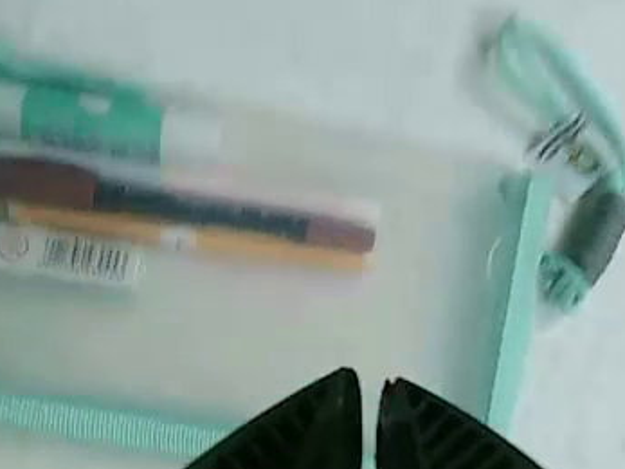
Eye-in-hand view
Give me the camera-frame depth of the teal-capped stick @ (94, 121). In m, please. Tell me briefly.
Measured from the camera, the teal-capped stick @ (94, 121) is 0.306m away.

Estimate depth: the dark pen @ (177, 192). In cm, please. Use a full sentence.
From where the picture was taken, the dark pen @ (177, 192) is about 30.7cm away.

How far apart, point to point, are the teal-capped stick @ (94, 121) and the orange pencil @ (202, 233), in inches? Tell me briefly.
Straight-line distance, the teal-capped stick @ (94, 121) to the orange pencil @ (202, 233): 2.1in.

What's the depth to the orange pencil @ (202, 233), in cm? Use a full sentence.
The estimated depth of the orange pencil @ (202, 233) from the camera is 30.5cm.

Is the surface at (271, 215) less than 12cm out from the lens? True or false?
False.

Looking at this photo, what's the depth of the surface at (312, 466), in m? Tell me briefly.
The camera is separated from the surface at (312, 466) by 0.113m.

